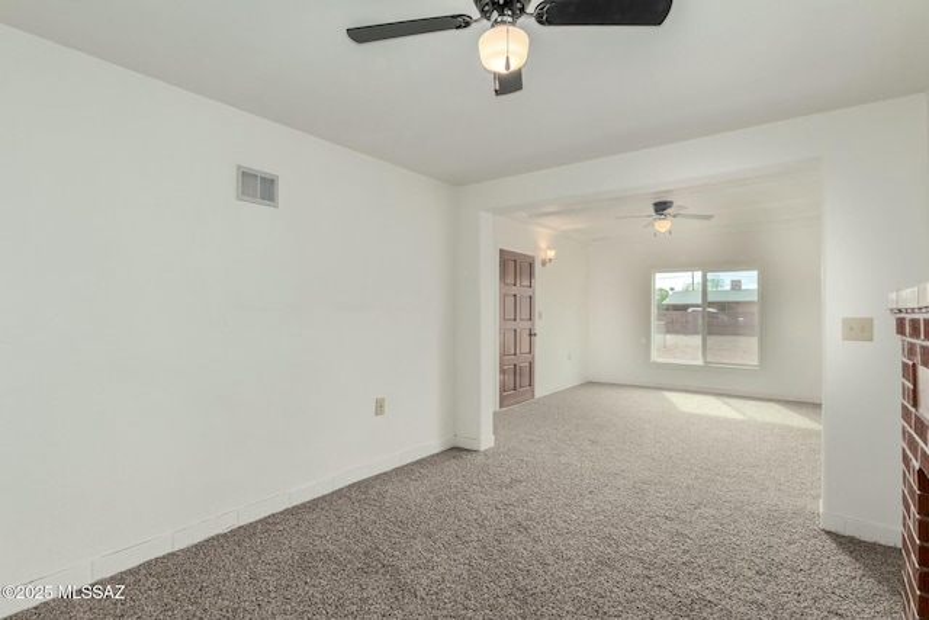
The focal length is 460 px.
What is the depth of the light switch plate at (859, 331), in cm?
256.2
